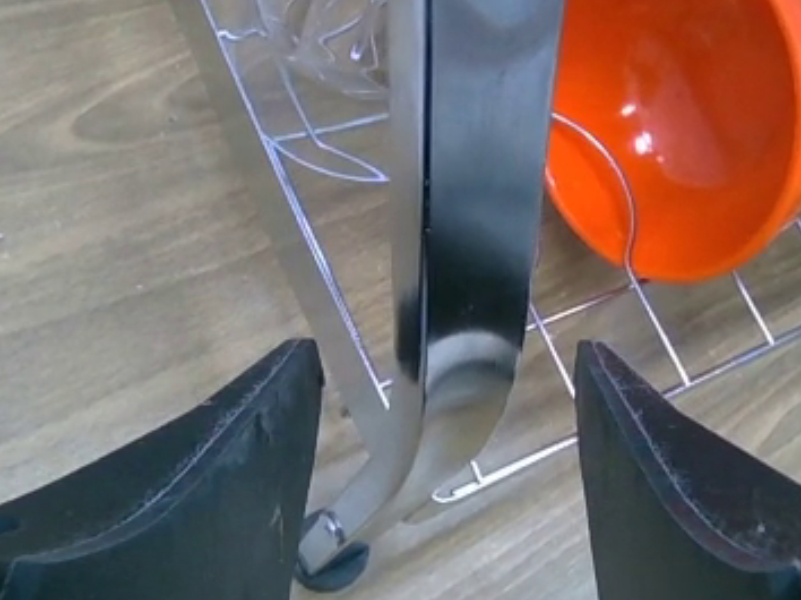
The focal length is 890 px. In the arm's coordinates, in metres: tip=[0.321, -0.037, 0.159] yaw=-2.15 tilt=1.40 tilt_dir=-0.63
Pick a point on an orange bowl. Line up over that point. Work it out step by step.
Orange bowl: pixel (700, 60)
Going straight down, the gripper lands at: (445, 362)
Gap right in the picture ≈ 0.093 m
Gap up in the picture ≈ 0.134 m
Picture right, in the arm's axes = (cos(yaw), sin(yaw)) = (cos(-2.15), sin(-2.15)) = (-0.547, -0.837)
Picture up, in the arm's axes = (-sin(yaw), cos(yaw)) = (0.837, -0.547)
Move = gap right × picture right + gap up × picture up = 0.093 × (-0.547, -0.837) + 0.134 × (0.837, -0.547) = (0.061, -0.151) m
Target = tip + move = (0.321, -0.037) + (0.061, -0.151) = (0.382, -0.188) m
Distance to move = √(0.061² + (-0.151)²) = 0.163 m
Lined up before moving (within 0.02 m)? 0.163 ≥ 0.02, so no
